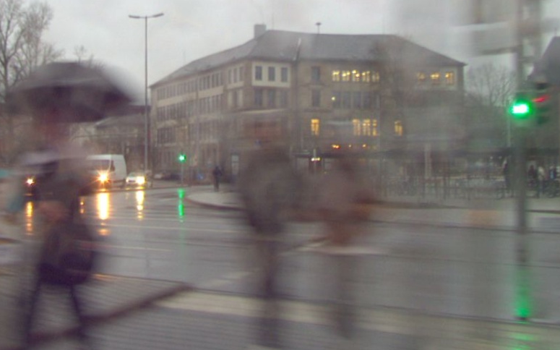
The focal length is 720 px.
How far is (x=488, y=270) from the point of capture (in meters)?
6.31

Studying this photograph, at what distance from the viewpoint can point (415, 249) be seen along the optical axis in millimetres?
5157

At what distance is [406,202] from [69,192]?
7.55 ft

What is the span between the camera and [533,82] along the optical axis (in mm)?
18682

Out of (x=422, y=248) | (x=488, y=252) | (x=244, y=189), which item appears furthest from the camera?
(x=488, y=252)

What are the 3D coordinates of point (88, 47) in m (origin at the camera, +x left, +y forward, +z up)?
(1.26, 4.59, 0.82)

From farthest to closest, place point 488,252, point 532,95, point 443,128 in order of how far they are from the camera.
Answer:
point 443,128
point 532,95
point 488,252

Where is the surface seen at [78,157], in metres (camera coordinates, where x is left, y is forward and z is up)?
(1.37, 4.78, 0.11)

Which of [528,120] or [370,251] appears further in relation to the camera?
[528,120]

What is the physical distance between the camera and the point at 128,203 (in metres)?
4.77

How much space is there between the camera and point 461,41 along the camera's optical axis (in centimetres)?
656

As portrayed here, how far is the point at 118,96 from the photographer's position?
16.1ft

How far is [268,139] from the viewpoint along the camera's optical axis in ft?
18.3

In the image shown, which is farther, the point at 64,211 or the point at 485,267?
the point at 485,267

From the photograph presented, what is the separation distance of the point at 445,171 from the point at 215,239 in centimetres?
243

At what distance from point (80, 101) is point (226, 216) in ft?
4.84

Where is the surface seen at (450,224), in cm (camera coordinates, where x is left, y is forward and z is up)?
(-71, 338, -21)

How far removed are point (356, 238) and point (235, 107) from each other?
4.18ft

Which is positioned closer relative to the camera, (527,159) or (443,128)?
(527,159)

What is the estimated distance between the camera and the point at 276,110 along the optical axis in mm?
5416

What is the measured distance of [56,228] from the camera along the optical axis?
15.4ft

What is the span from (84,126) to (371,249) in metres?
2.15

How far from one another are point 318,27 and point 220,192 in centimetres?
140
